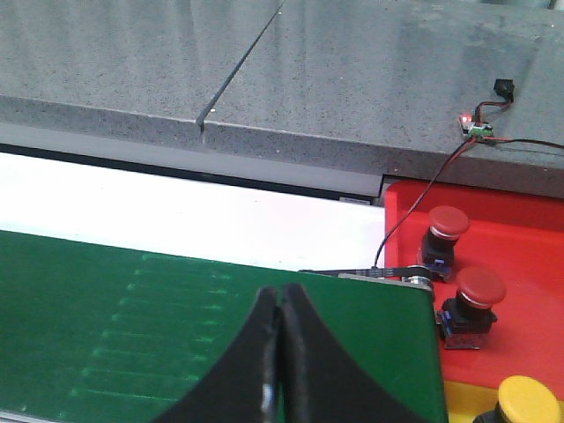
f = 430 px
[request] Would you say the red tray near column 529, row 239 is behind the surface at column 324, row 27, depth-wise, from the camera's view?
1) Yes 2) No
[reply] 2
[request] Would you say the red buttons near column 449, row 231 is behind the surface at column 250, row 199, depth-wise, from the camera's view?
1) No 2) Yes
[reply] 1
[request] Would you say the surface at column 124, row 392 is behind the surface at column 457, row 114, depth-wise, from the camera's view?
1) No 2) Yes
[reply] 1
[request] Can you tell how far the surface at column 55, row 303 is from the camera?
1) 7.9 in 2) 13.3 in
[reply] 2
[request] Q: distance between the red tray near column 529, row 239 and the red buttons near column 449, row 231?
1) 12.8 in 2) 6.4 in 3) 25.7 in 4) 51.4 in
[reply] 2
